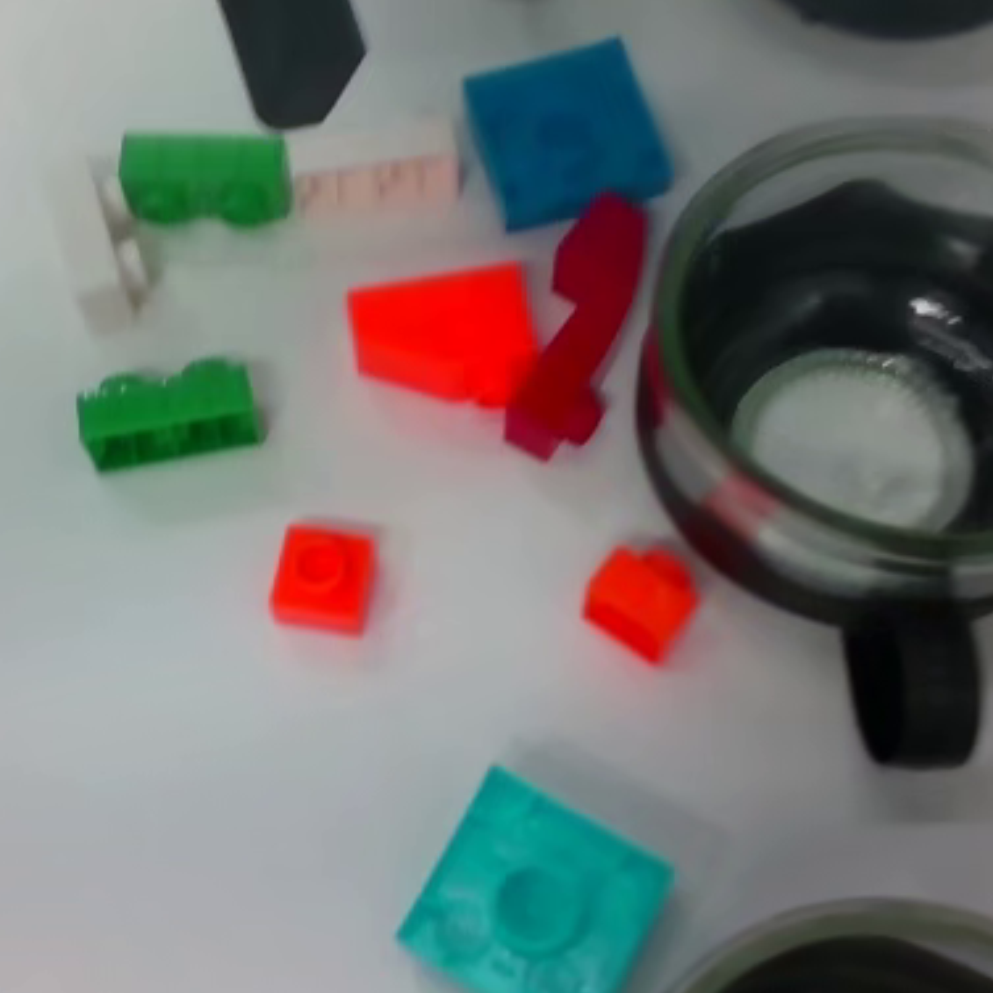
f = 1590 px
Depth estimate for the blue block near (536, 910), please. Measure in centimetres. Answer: 24.2
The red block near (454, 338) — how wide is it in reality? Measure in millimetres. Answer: 22
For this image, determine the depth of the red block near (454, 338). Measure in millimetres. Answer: 284
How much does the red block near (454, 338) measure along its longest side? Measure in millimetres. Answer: 33
